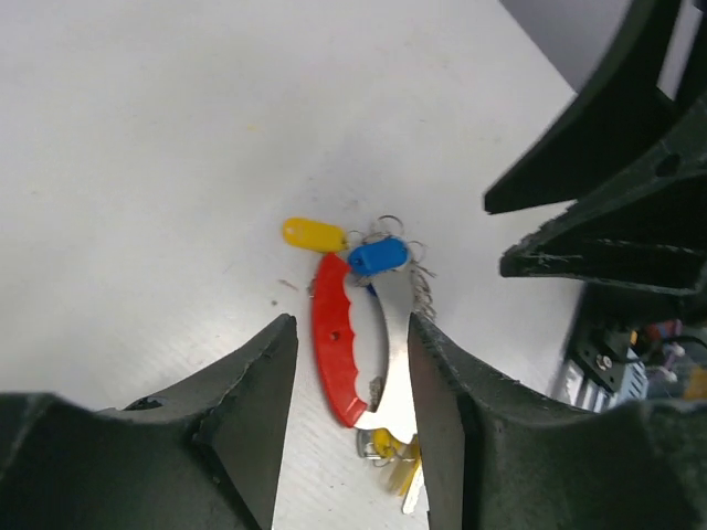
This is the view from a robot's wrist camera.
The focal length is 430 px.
approx. length of the yellow-capped key at column 303, row 232: 0.048 m
the yellow-capped key at column 303, row 232 width, estimated: 0.022 m
breadth of the blue key at column 387, row 254: 0.022 m
range to the blue key at column 387, row 254: 0.319 m
